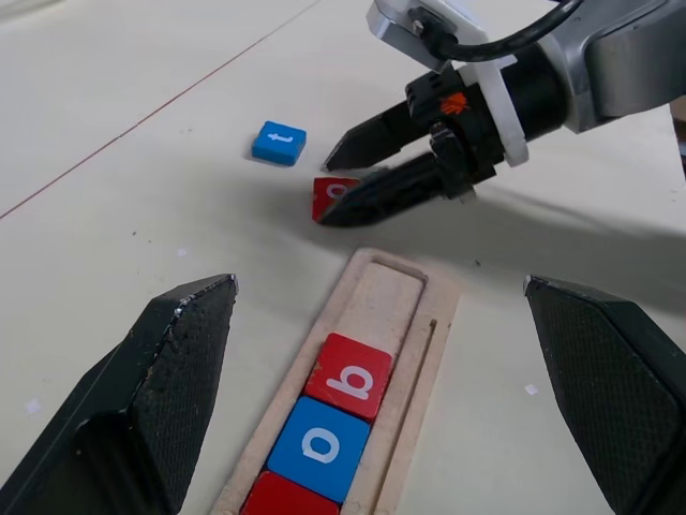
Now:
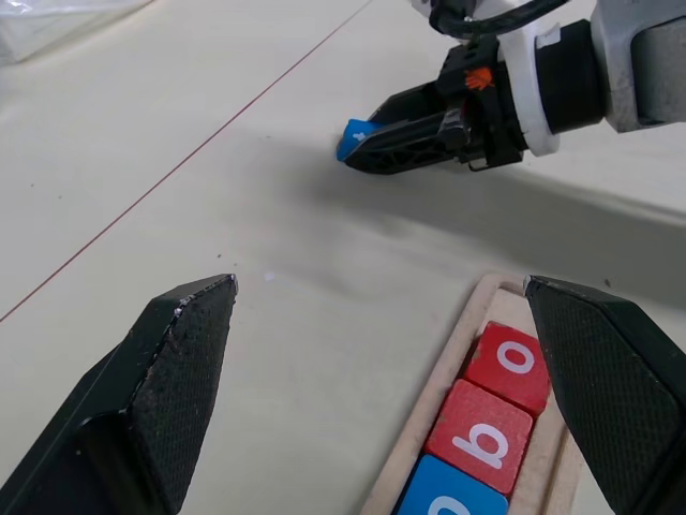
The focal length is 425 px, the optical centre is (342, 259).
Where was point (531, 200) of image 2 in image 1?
hidden
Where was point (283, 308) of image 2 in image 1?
[177, 277]
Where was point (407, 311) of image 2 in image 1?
[291, 281]
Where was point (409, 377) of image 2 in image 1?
[288, 334]
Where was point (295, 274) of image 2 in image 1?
[191, 248]
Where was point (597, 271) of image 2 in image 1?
[456, 251]
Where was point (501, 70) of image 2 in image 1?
moved
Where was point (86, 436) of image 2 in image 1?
on the gripper
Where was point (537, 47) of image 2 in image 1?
moved
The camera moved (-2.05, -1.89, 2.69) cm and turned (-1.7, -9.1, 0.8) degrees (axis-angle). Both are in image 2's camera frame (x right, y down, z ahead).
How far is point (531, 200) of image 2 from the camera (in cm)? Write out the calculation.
Match in image 1: hidden, so can't triangulate
Estimated depth ≈ 23.2 cm
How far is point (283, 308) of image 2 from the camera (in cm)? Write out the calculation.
Match in image 1: (177, 277)
Lens distortion: small
Without the rotation = (177, 277) rotated by (1.7, 9.1, -0.8) degrees = (251, 266)
Shift in y = 266 - 308 = -42 px
Pixels from centre = 266 - 259 = 7 px
Depth = (focal length · move down - pixels from centre · move ahead) / shift = (425 · (-1.89) - 7 · 2.69) / (-42) = (-803.25 - 18.83) / (-42) = -822.08 / (-42) = 19.6 cm
